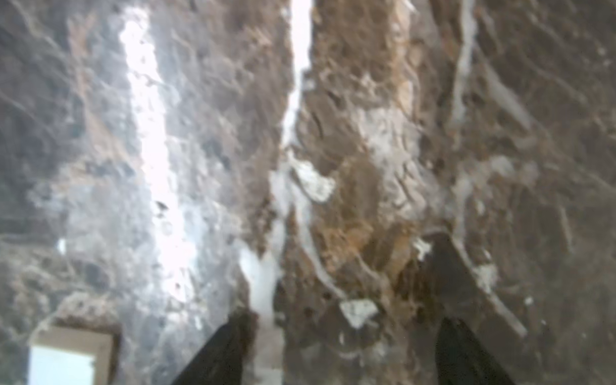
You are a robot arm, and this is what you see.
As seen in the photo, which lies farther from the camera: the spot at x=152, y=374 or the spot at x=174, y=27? The spot at x=152, y=374.
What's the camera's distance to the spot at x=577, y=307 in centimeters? 10.3 centimeters.
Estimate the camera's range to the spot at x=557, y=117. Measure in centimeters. 8.5 centimeters.
